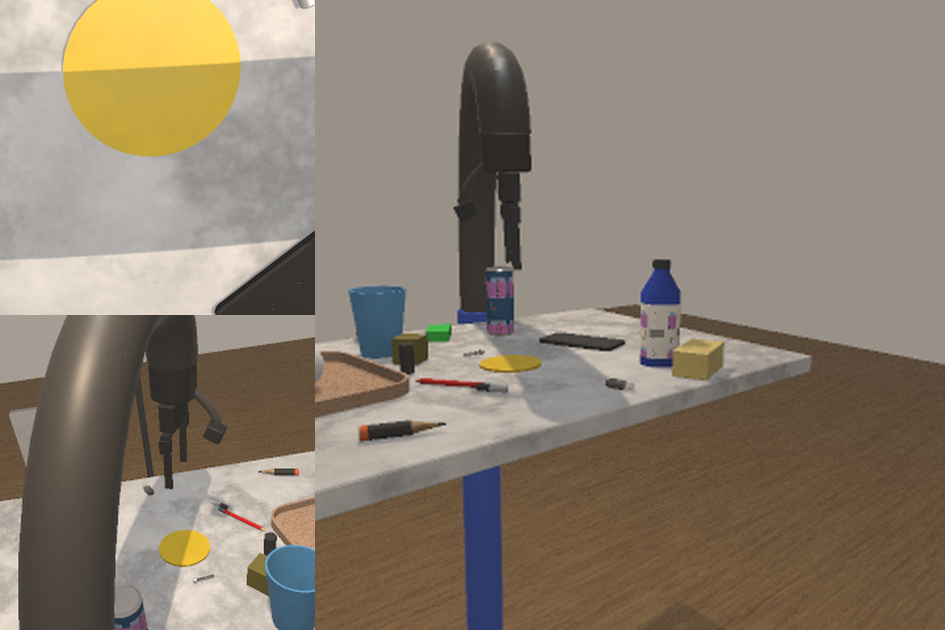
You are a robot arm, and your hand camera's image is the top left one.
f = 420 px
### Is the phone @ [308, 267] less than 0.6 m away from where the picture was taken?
Yes.

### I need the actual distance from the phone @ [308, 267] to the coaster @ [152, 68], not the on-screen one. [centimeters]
17.8 cm.

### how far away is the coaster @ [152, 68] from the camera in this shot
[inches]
9.2 in.

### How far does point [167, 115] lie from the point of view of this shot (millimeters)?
247 mm.

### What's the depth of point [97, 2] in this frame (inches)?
8.5 in.

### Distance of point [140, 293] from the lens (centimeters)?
31.0 cm.

